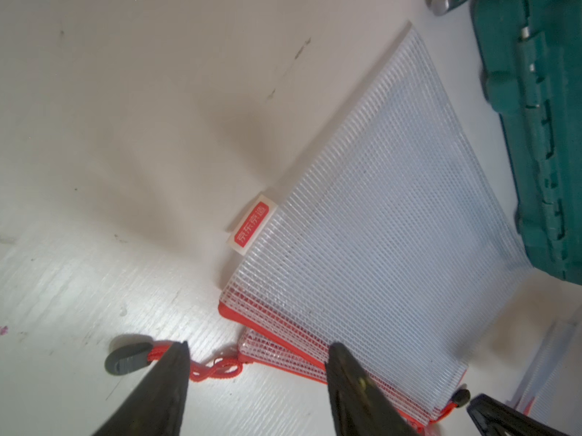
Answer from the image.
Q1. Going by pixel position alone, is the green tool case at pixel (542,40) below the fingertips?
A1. No.

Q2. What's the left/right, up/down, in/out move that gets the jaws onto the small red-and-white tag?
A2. 0.003 m to the left, 0.028 m up and 0.052 m forward.

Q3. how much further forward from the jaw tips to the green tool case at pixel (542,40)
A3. Approximately 0.084 m.

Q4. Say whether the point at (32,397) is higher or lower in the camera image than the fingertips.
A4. In the camera image, the point at (32,397) appears lower than the fingertips.

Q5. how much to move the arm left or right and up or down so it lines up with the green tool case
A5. The move is 0.142 m to the right and 0.107 m up.

